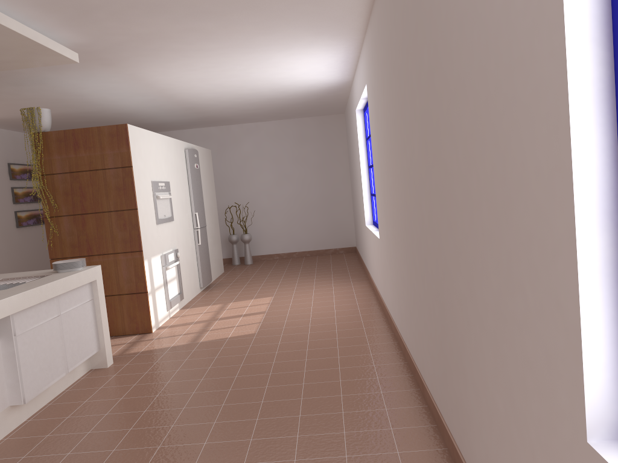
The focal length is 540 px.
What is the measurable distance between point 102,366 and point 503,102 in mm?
3789

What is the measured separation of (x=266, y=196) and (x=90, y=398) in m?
6.45

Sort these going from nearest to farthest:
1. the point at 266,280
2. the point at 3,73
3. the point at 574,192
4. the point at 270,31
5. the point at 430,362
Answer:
the point at 574,192
the point at 430,362
the point at 270,31
the point at 3,73
the point at 266,280

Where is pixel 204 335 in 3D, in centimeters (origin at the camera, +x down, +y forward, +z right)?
(95, 487, -95)

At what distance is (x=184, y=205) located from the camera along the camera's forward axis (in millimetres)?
6752

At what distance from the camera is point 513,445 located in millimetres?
1499

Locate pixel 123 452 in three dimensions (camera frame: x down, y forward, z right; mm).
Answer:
(1125, 2721, -944)

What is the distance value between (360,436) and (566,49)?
2.16 metres

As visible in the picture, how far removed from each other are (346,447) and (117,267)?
10.8ft

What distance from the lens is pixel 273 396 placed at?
3.27 metres

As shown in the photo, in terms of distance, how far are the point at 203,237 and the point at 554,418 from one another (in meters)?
6.45

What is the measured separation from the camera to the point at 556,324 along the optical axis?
3.71ft

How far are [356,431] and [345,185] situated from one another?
284 inches

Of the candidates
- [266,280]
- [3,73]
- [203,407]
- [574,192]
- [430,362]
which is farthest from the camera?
[266,280]

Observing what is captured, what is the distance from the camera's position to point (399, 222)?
3471 mm

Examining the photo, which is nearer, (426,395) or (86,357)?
(426,395)

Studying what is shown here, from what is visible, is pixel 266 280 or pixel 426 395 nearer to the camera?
pixel 426 395

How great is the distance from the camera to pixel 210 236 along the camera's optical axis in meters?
8.06

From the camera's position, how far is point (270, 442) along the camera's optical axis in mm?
2675

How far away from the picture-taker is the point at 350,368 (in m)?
3.65

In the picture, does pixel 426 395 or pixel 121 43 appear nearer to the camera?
pixel 426 395

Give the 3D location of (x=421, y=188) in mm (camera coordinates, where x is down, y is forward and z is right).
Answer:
(-207, 2573, 541)

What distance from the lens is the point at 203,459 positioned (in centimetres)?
257
